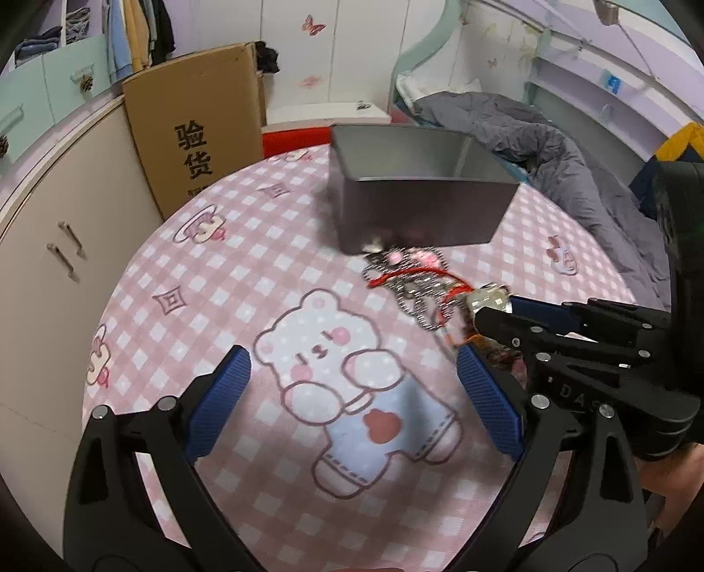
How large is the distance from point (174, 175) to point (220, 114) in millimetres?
282

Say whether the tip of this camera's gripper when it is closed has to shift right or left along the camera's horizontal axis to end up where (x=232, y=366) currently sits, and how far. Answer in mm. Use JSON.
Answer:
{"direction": "left", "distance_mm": 49}

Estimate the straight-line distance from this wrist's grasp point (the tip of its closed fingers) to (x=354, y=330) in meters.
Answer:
0.038

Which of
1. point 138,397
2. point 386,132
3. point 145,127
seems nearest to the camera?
point 138,397

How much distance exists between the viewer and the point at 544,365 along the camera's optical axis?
0.080 metres

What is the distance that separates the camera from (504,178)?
198 mm

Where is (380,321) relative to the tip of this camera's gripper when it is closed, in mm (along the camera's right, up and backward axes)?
(17, 2, -43)

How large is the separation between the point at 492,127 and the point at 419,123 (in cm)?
37.9

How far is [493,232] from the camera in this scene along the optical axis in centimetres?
21.8

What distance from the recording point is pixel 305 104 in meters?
1.324

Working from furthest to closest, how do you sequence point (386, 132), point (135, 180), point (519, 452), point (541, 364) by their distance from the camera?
point (135, 180) > point (386, 132) > point (541, 364) > point (519, 452)

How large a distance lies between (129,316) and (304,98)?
1554 millimetres

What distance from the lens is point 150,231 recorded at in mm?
798

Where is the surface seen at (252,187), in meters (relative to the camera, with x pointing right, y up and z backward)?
(-0.103, 0.085, -0.253)

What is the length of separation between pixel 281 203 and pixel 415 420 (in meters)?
0.206

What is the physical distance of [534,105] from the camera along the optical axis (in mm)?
1501

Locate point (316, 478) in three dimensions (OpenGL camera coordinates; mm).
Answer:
(-19, -107, -110)

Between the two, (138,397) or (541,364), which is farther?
(138,397)

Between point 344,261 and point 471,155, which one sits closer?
point 344,261

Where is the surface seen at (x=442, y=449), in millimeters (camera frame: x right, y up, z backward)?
(50, -100, -123)

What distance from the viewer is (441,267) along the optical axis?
0.206 metres

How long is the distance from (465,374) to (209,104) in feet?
3.027

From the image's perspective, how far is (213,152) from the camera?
0.776m

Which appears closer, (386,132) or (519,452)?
(519,452)

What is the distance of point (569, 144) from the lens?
0.715 meters

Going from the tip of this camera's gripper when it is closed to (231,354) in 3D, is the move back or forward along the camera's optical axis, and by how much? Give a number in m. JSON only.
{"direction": "back", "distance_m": 0.028}

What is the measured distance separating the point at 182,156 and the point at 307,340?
35.93 inches
